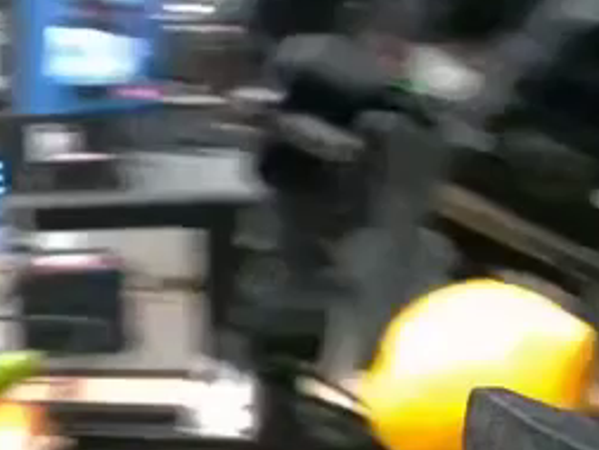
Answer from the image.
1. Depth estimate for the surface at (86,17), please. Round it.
Approximately 55 inches.
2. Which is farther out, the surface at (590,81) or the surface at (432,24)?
It's the surface at (432,24).
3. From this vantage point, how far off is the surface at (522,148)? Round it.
Maybe 11 inches.
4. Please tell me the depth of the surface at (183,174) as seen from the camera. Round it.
Maybe 59 inches.
